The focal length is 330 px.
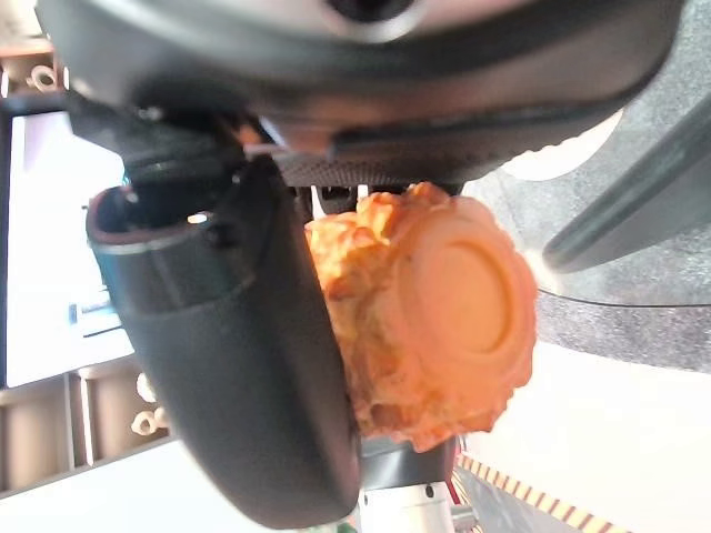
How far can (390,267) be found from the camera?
101mm

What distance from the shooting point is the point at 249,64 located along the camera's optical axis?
0.137 feet

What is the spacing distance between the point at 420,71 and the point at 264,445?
0.072 m

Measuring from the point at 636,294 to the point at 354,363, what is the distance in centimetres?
74.7

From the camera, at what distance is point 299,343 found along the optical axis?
2.59 inches

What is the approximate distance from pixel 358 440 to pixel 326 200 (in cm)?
9.2

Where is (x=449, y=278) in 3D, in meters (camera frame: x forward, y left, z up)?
(0.105, -0.031, 0.000)

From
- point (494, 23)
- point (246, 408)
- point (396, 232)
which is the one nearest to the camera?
point (494, 23)

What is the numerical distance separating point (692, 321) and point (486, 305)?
686 mm

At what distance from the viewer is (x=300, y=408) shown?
70 mm

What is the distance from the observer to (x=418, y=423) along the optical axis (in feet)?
0.324

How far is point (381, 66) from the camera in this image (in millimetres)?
42

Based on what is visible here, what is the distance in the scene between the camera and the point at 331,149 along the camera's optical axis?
0.057 metres

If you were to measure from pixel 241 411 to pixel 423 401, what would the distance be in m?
0.056

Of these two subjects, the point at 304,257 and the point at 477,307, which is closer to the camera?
the point at 304,257

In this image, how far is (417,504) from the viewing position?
0.560ft

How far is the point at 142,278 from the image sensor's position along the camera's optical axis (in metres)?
0.050

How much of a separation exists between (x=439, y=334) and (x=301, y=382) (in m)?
0.050

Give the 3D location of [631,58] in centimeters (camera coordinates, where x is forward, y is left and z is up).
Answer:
(4.5, -3.9, 3.1)

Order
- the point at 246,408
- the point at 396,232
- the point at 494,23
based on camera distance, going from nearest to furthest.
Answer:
1. the point at 494,23
2. the point at 246,408
3. the point at 396,232

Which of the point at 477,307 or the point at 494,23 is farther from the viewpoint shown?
the point at 477,307

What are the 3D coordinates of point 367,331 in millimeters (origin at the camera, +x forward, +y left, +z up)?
(99, -4, -16)

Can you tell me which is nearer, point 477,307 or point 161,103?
point 161,103
